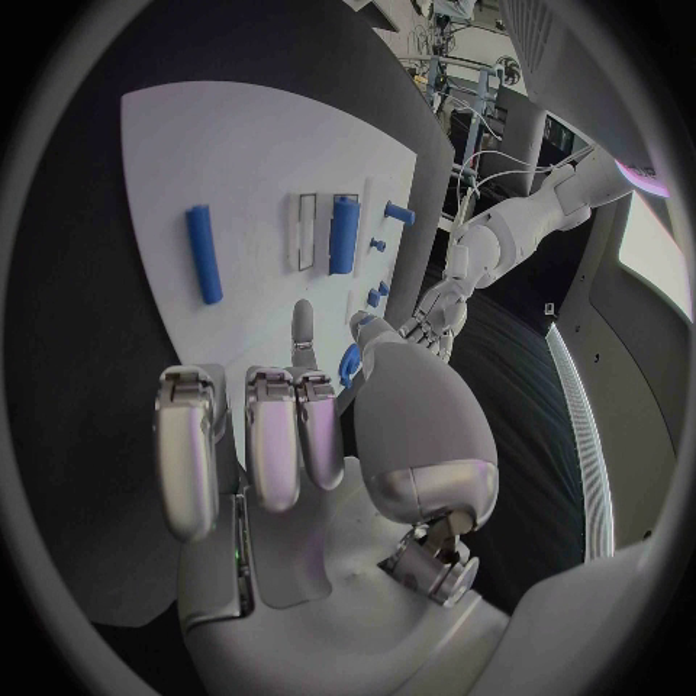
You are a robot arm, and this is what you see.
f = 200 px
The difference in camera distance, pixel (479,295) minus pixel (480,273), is 1914 millimeters.
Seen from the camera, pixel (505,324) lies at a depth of 1936 millimeters.
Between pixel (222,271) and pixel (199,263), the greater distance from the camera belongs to pixel (222,271).
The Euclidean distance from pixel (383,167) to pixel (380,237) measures 84 millimeters.
